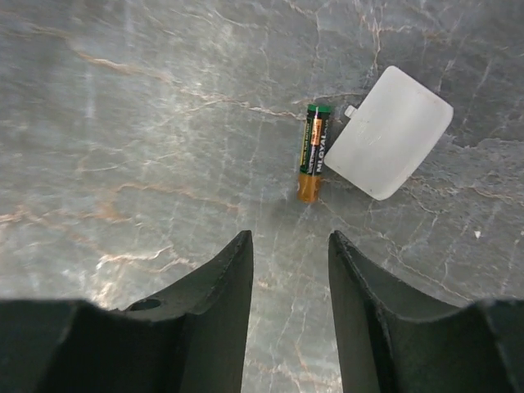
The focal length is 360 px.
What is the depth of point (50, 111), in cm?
16.1
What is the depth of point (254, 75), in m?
0.149
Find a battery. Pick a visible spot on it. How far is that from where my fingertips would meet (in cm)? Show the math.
Where the fingertips would meet: pixel (290, 237), depth ≈ 15.0 cm
Battery: pixel (318, 110), depth ≈ 14.6 cm
Ahead = object depth - fingertip depth = 14.6 - 15.0 = -0.4 cm
Right of the fingertips ≈ 1.2 cm
Down from the fingertips ≈ -5.2 cm
Total distance = sqrt(ahead^2 + right^2 + down^2) = sqrt((-0.4)^2 + 1.2^2 + (-5.2)^2) = 5.4 cm
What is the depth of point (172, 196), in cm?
17.1
